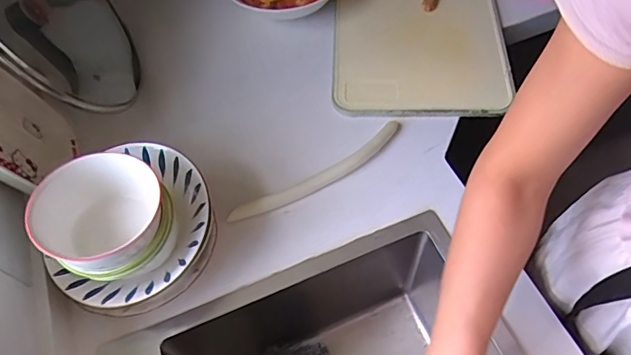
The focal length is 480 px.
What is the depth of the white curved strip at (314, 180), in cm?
66.6
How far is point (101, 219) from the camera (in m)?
0.478
